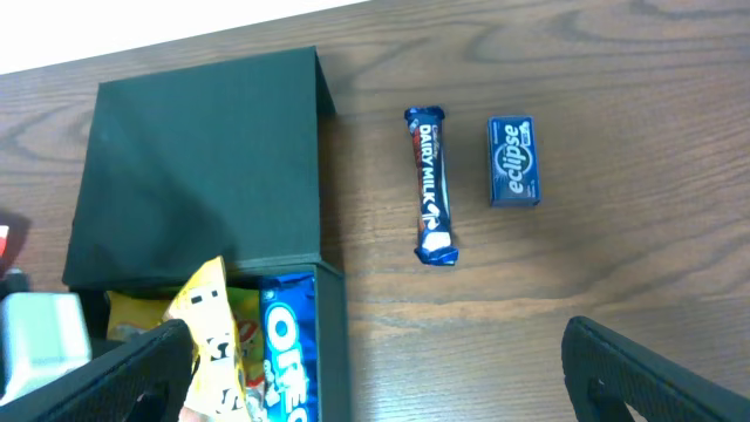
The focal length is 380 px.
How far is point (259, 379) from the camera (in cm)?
26.4
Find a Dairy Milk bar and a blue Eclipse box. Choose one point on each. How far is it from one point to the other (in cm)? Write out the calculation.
Dairy Milk bar: at (433, 185), depth ≈ 31.7 cm
Blue Eclipse box: at (513, 163), depth ≈ 32.0 cm
Offset across the image ≈ 7.1 cm
Depth offset = 32.0 - 31.7 = 0.3 cm
Total distance = sqrt(offset across the image^2 + depth offset^2) = sqrt(7.1^2 + 0.3^2) = 7.1 cm
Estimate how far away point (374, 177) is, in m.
0.36
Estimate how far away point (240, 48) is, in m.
0.43
